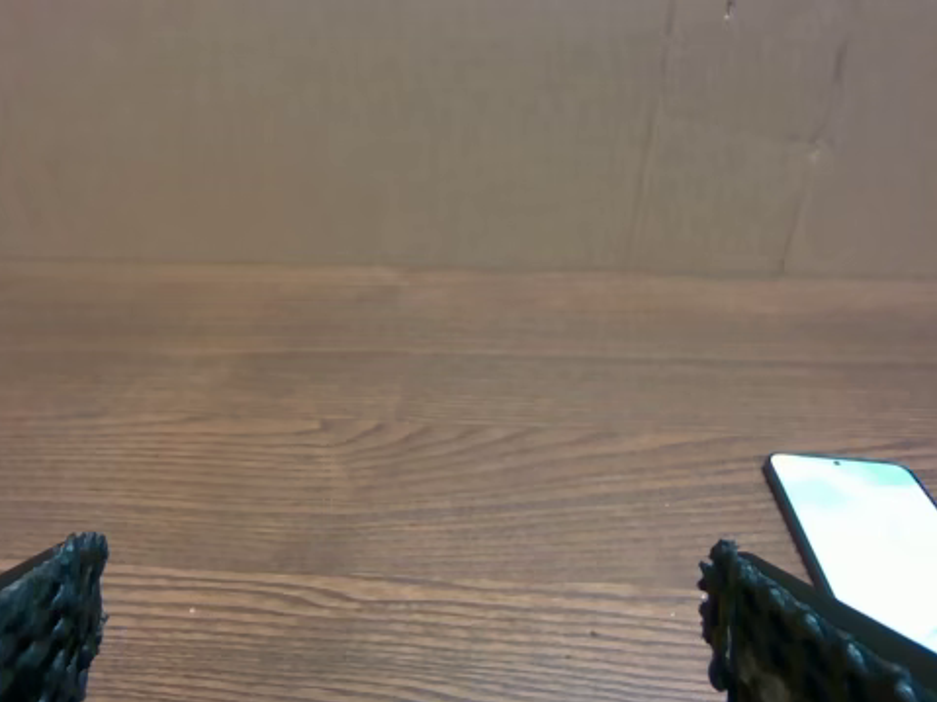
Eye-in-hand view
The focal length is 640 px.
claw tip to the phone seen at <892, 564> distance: 12.1in.
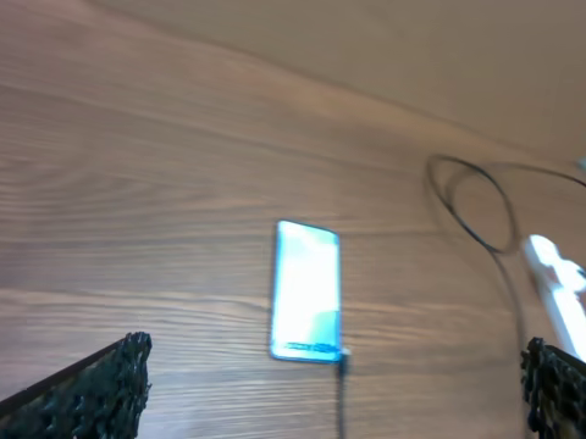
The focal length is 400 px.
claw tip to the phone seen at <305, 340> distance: 13.0in.
